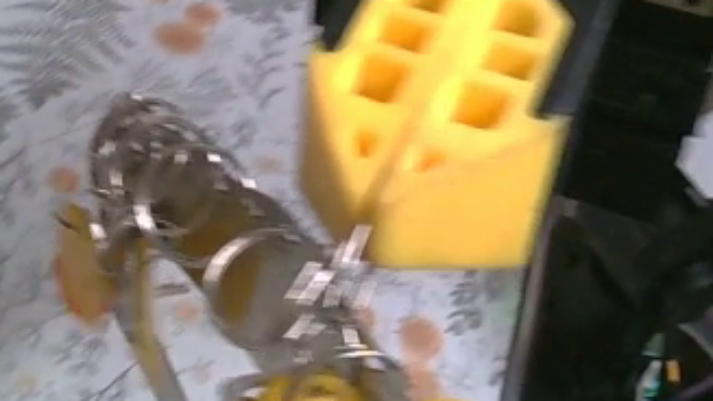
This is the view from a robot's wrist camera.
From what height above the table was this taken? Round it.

about 16 inches

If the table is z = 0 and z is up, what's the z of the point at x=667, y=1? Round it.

about 13 inches

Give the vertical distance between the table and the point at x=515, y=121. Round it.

about 13 inches

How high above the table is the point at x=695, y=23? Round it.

about 13 inches

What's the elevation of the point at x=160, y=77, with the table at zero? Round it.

about 0 inches

